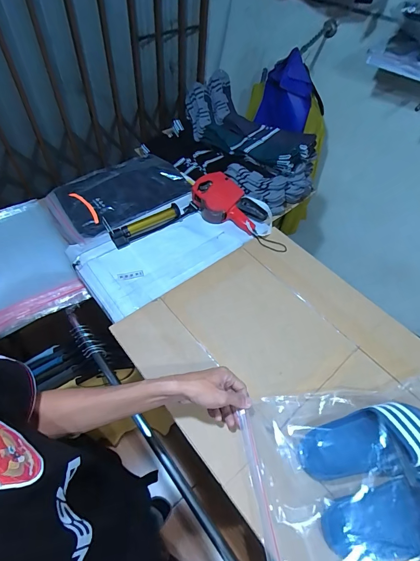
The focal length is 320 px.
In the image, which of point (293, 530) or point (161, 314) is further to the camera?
point (161, 314)

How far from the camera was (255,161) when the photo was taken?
108.9cm

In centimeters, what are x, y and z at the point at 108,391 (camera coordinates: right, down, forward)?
(-15.5, 17.1, 48.8)

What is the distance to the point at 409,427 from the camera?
524 millimetres

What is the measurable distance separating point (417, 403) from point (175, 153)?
1083mm

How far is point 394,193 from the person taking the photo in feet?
5.108

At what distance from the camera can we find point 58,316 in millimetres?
1377

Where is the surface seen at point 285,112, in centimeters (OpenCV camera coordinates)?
(32.2, -71.9, 136.1)

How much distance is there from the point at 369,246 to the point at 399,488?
146.5 centimetres

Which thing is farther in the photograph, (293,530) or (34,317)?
(34,317)

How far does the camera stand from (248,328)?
656 millimetres

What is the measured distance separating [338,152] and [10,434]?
1755 millimetres

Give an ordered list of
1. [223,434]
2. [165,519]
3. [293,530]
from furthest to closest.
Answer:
[165,519]
[223,434]
[293,530]

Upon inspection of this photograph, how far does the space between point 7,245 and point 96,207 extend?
27.8 cm

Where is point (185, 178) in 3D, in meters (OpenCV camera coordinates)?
(-0.080, -0.330, 1.024)

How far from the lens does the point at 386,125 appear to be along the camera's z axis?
1.445 m

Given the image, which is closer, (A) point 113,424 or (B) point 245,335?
(B) point 245,335

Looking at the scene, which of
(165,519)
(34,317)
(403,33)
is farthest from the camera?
(165,519)

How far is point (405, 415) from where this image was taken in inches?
21.24

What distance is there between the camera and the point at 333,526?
0.462 meters

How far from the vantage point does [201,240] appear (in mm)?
832

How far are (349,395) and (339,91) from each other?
1.466 meters

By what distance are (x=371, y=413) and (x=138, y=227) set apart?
640 mm
